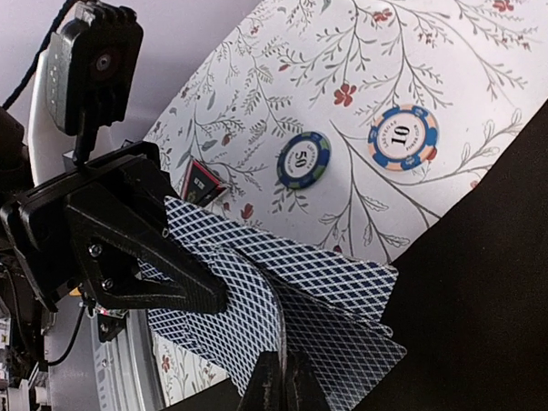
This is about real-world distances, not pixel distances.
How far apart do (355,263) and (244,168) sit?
0.17 meters

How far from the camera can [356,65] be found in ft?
0.63

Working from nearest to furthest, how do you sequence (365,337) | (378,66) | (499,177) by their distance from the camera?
(365,337) < (499,177) < (378,66)

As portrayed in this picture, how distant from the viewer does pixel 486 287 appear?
0.341 ft

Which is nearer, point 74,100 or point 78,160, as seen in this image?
point 74,100

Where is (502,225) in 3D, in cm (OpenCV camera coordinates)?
(9.7, 0.8, 10.7)

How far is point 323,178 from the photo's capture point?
0.18m

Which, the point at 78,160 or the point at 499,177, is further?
the point at 78,160

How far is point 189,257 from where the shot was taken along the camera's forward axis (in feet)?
0.38

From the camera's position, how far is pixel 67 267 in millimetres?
129

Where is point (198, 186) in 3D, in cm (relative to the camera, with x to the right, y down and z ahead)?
(-6.4, -1.6, 25.8)

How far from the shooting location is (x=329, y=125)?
0.630ft

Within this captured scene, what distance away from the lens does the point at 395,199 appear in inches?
5.81

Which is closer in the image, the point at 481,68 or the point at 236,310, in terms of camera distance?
the point at 236,310

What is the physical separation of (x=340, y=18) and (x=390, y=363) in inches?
9.63

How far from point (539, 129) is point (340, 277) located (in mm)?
117

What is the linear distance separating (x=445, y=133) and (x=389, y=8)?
12.0cm

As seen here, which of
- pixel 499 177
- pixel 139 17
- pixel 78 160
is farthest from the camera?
pixel 139 17

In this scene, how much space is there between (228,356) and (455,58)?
0.20m

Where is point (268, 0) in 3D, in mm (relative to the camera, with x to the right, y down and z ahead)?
(-8, -246, 316)

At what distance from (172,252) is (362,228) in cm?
9.4

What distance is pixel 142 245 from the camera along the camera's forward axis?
11.1 cm

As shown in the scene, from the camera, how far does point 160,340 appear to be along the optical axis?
243 mm
